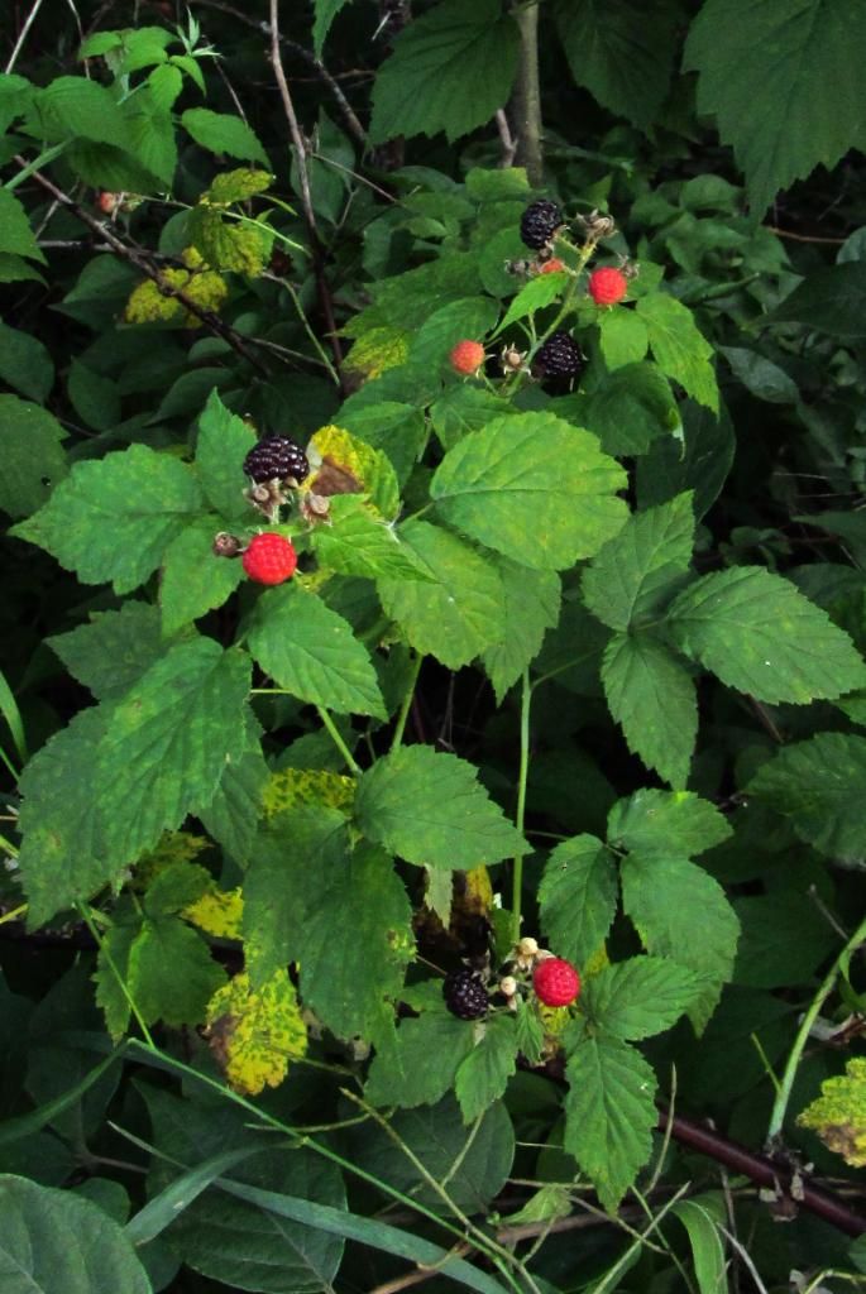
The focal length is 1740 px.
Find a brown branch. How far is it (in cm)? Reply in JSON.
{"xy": [147, 268], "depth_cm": 59.9}
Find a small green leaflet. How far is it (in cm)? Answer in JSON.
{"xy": [531, 490], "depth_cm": 41.6}
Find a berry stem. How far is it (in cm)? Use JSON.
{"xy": [520, 811], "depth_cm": 46.3}
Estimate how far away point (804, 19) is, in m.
0.526
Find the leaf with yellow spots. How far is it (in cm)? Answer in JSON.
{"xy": [257, 1031], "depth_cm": 45.8}
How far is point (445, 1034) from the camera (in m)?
0.440
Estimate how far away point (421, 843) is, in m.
0.401
